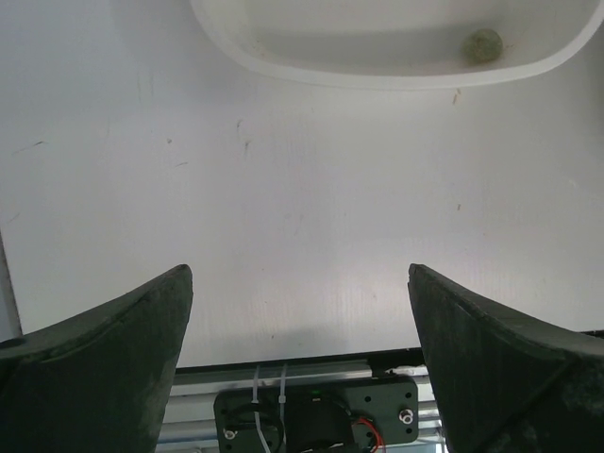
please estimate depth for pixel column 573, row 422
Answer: ~2.4 inches.
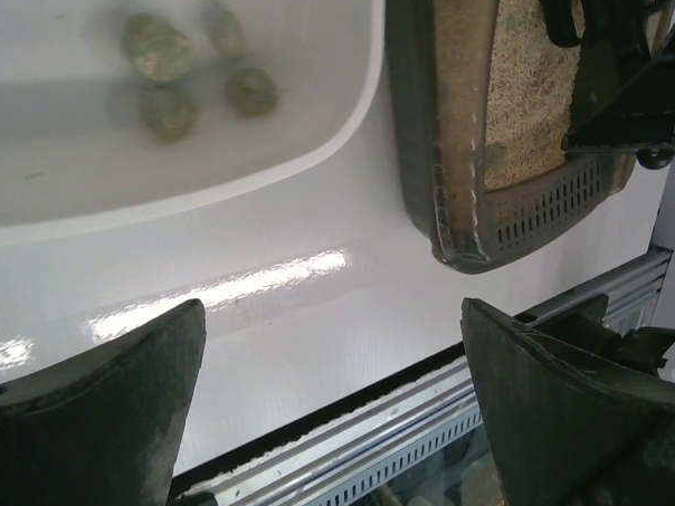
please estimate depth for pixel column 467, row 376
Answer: ~20.7 inches.
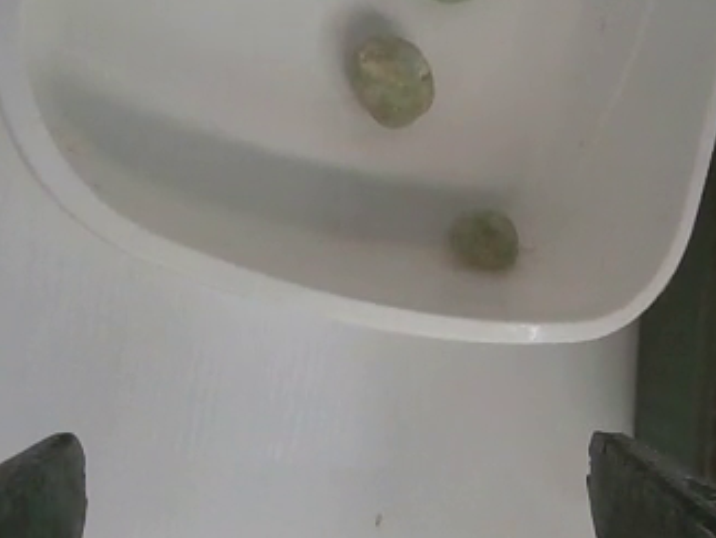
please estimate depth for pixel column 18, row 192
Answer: ~11.6 inches.
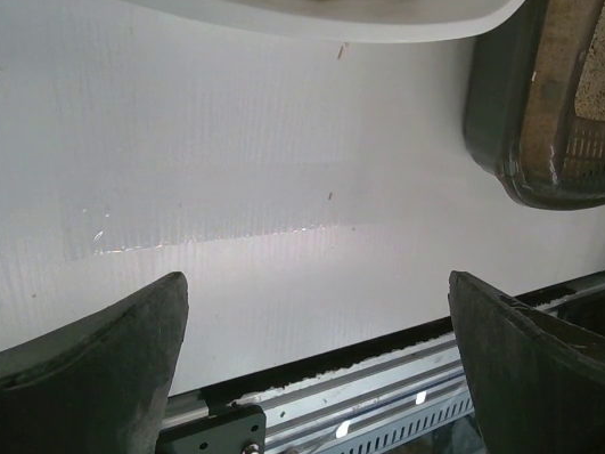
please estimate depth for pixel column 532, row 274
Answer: ~19.2 inches.
